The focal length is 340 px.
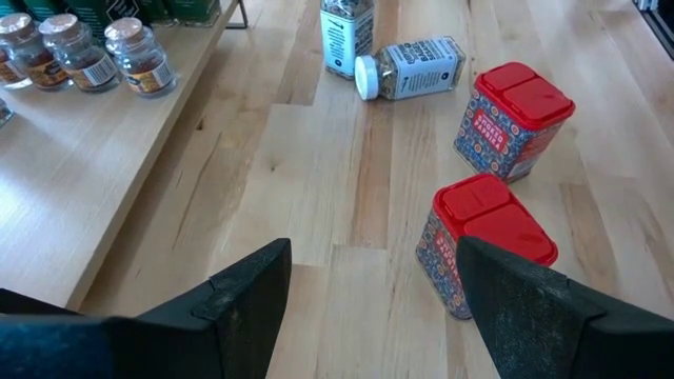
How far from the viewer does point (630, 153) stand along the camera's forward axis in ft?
1.06

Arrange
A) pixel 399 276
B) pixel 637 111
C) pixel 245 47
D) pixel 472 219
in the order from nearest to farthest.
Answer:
pixel 472 219 < pixel 399 276 < pixel 637 111 < pixel 245 47

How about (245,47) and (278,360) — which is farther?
(245,47)

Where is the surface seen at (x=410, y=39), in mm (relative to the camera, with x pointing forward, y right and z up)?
(434, 91, 196)

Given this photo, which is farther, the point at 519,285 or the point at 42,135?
the point at 42,135

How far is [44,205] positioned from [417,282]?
29.1cm

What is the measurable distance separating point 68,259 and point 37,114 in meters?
0.17

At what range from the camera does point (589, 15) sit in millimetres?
453

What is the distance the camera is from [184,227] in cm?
29.4

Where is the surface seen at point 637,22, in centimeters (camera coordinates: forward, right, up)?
(44.0, 38.8, 22.2)

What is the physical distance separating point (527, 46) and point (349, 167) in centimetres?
29.0

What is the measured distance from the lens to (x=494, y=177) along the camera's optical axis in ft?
0.70

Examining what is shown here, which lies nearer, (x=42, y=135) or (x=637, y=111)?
(x=42, y=135)

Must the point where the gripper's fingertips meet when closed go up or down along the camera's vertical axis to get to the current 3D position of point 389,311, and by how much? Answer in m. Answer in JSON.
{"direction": "down", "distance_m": 0.068}

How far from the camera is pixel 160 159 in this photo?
13.27 inches

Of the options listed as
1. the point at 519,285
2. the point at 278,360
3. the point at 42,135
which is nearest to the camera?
the point at 519,285

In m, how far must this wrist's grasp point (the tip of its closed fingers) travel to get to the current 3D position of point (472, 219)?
0.11

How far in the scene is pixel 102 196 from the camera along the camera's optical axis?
260 millimetres

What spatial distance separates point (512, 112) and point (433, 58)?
12.6cm

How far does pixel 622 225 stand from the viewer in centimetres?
28.2

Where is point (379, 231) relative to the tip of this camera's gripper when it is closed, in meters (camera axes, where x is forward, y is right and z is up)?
(0.178, 0.024, -0.013)

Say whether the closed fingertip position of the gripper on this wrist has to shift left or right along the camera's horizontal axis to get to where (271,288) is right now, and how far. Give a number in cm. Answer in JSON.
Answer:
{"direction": "left", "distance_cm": 2.7}

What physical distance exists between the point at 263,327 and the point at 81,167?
0.28 metres

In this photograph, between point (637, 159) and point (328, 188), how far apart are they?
294 mm

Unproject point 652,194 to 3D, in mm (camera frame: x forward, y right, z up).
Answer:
(297, 276, -1)

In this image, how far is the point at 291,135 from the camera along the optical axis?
350 mm

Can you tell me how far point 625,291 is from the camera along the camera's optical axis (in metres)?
0.25
